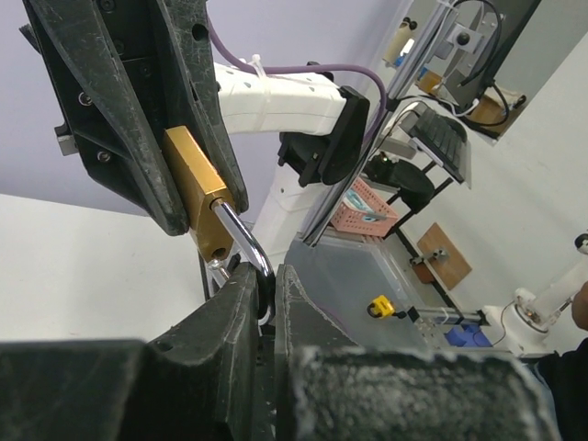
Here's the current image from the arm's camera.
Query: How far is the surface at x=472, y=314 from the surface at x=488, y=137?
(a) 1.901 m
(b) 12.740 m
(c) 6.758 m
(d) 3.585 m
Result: a
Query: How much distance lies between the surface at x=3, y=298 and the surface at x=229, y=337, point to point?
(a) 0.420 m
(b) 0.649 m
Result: b
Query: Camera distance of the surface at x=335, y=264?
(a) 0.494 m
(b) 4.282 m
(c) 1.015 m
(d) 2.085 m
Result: c
